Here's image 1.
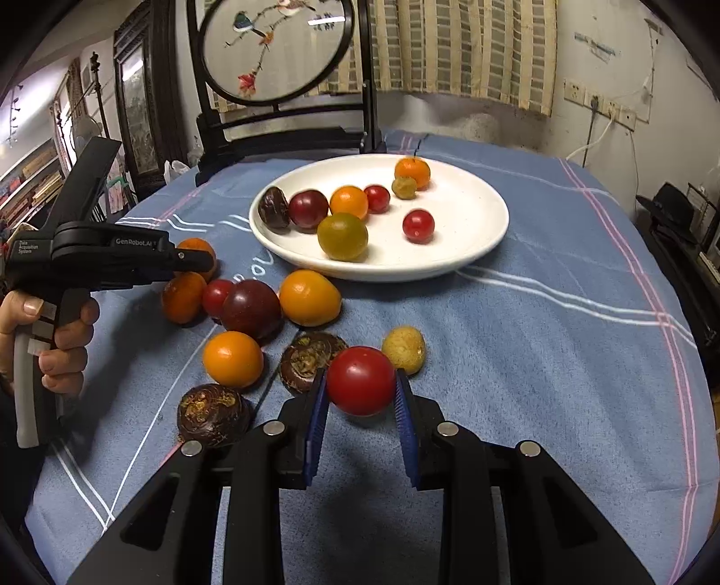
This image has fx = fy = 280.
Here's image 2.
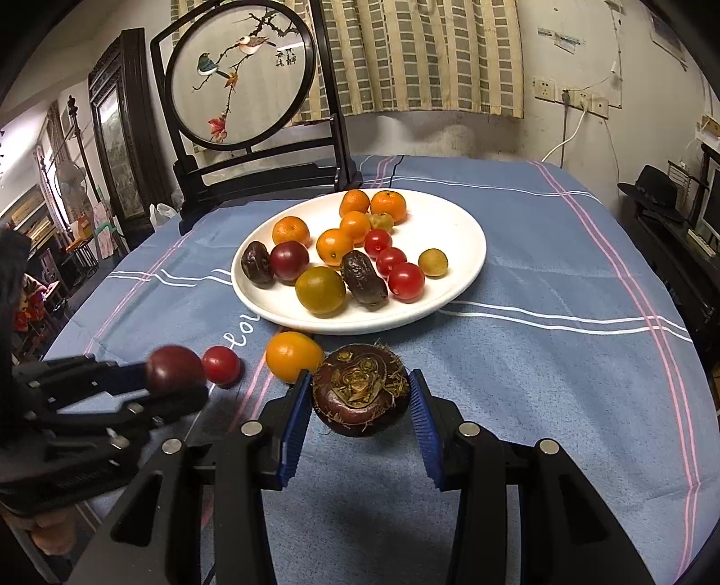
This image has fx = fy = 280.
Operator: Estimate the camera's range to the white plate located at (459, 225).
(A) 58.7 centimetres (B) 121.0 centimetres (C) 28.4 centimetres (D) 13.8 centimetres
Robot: C
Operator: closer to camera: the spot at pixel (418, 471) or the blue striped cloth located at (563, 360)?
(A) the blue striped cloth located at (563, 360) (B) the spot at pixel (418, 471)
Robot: B
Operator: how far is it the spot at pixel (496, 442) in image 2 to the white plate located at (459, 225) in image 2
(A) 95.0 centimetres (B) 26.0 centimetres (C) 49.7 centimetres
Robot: B
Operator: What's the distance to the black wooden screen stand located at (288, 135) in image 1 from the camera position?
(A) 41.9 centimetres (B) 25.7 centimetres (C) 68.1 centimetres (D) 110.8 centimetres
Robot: A
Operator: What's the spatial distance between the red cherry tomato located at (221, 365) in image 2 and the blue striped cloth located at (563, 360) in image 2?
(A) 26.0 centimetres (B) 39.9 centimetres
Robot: A
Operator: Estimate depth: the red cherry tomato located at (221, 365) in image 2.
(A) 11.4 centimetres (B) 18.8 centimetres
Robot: B
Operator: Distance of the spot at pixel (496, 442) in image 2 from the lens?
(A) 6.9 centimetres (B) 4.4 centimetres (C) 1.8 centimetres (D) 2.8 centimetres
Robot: A
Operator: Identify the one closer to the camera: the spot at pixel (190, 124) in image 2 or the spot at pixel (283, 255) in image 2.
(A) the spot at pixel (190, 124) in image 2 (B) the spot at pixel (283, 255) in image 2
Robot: B
